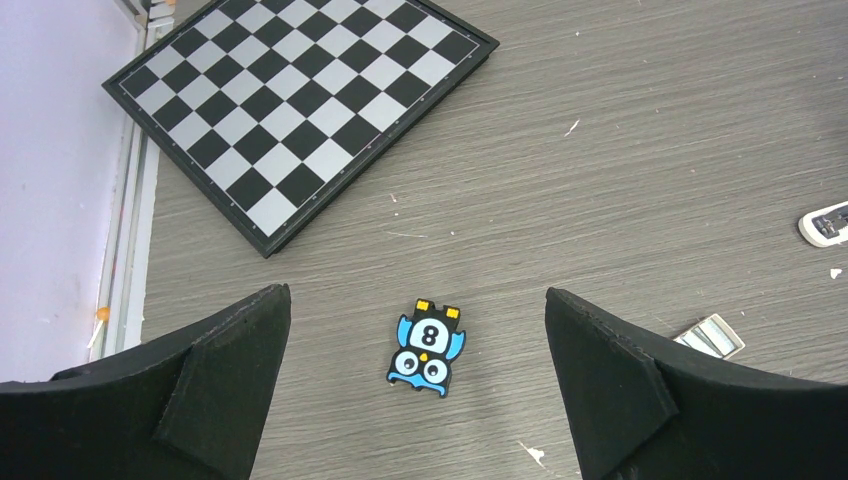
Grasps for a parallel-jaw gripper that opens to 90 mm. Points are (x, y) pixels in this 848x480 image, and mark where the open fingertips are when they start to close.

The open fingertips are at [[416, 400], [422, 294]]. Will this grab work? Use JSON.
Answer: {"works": true}

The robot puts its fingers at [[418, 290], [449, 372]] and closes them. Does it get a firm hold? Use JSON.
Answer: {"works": false, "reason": "finger_hits_object"}

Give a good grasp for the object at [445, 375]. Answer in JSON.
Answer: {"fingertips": [[385, 336], [474, 358]]}

